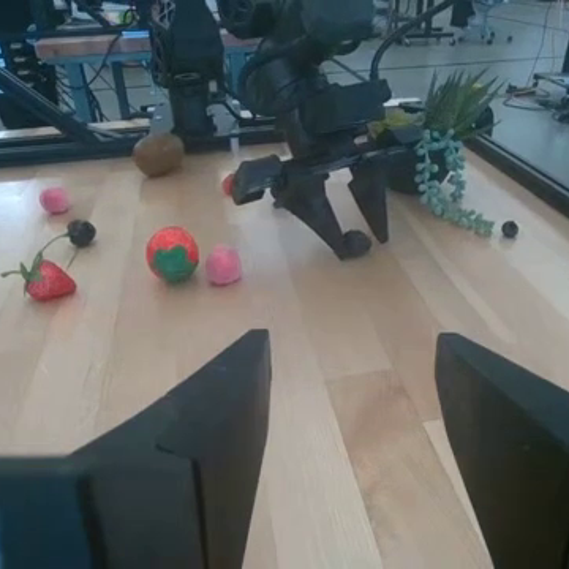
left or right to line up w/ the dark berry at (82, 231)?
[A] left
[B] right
A
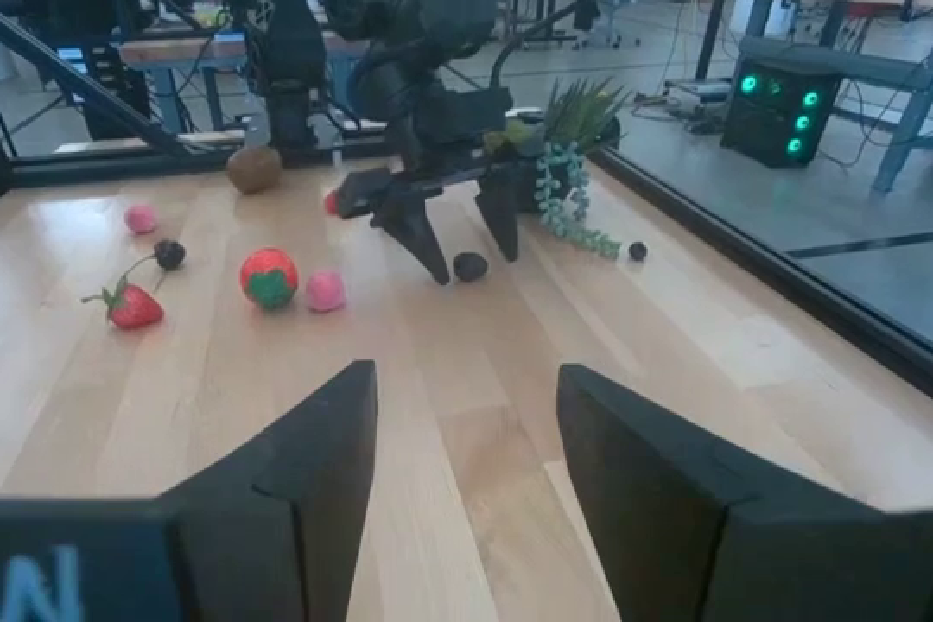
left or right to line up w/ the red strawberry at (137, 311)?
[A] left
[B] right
A
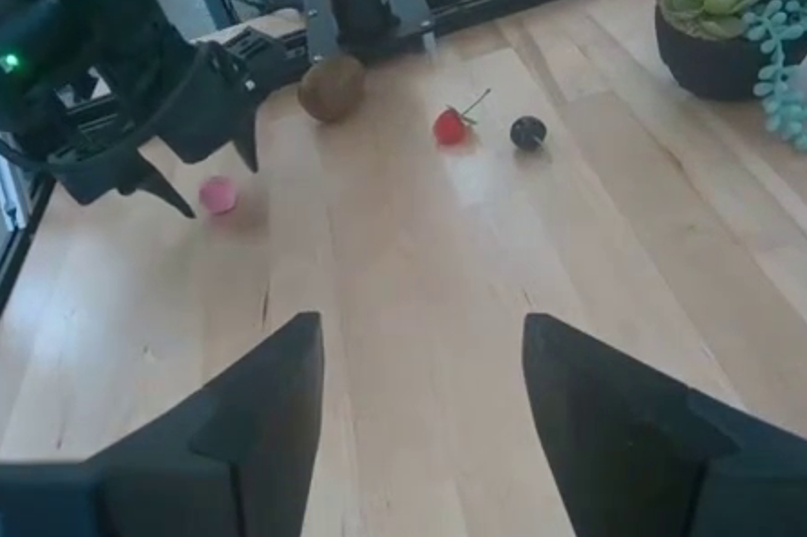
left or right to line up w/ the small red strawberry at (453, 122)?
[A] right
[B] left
A
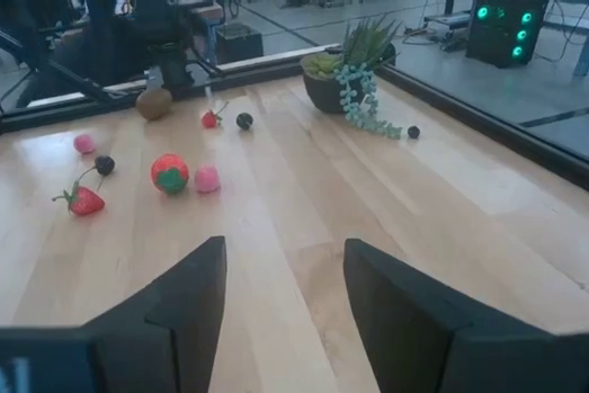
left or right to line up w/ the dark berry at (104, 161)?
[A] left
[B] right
A
